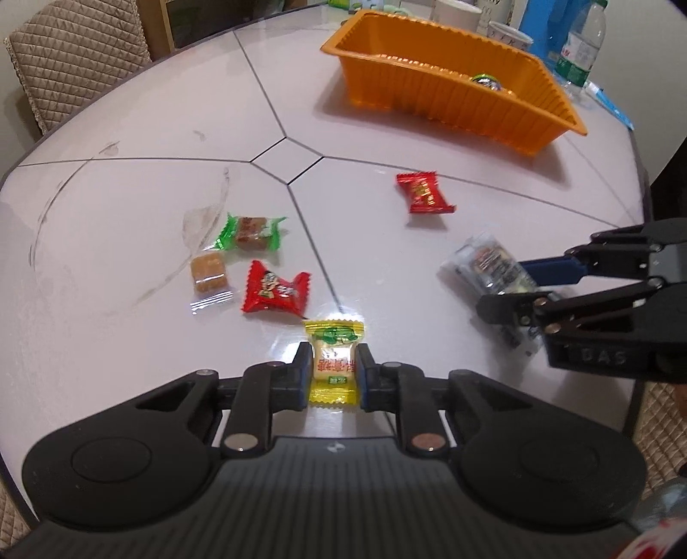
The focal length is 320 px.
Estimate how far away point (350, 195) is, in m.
0.24
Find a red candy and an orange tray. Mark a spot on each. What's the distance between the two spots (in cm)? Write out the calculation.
Red candy: pixel (268, 292), depth ≈ 18.1 cm
Orange tray: pixel (399, 62), depth ≈ 23.7 cm
Offset in the image plane ≈ 21.8 cm
Depth offset = 23.7 - 18.1 = 5.6 cm
Straight-line distance = √(offset in the image plane² + depth offset²) = √(21.8² + 5.6²) = 22.5 cm
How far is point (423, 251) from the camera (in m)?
0.22
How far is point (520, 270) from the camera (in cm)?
18.7
